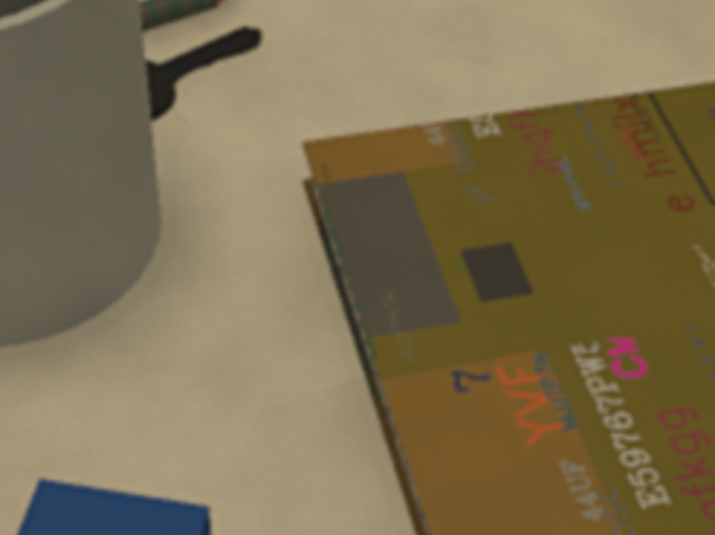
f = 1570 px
does the point at [47, 33] sit closer to the lens than the key at [195, 62] does
True or false? Answer: True
please estimate depth for the point at [455, 423]
(Unit: cm) Answer: 32 centimetres
Please determine how far apart the point at [684, 420] and the key at [195, 62] are. (Unit: cm) Answer: 17 centimetres
